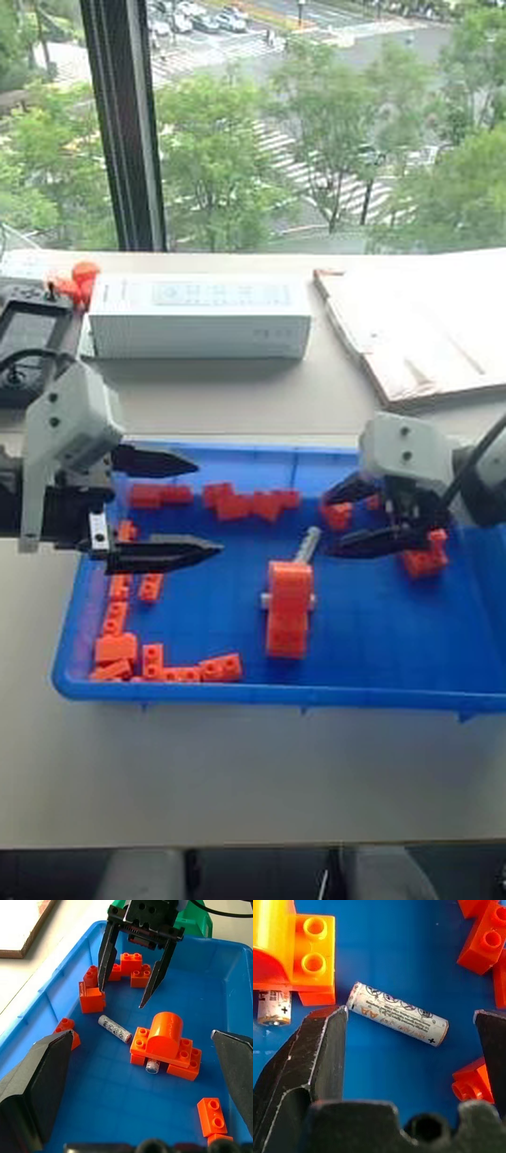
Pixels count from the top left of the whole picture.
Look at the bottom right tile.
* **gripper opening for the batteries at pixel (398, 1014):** 0.5 inches
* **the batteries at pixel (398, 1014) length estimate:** 1.9 inches
